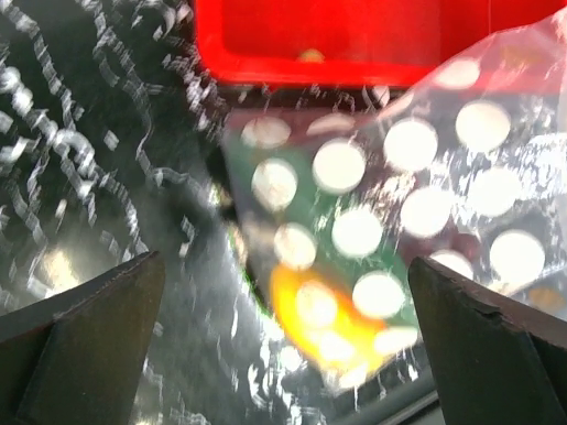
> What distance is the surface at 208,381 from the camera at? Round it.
13 in
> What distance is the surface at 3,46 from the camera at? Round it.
11 in
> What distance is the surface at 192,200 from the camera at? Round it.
13 in
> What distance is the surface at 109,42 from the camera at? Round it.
12 in
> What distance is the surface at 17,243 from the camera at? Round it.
12 in
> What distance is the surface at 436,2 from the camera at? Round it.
15 in
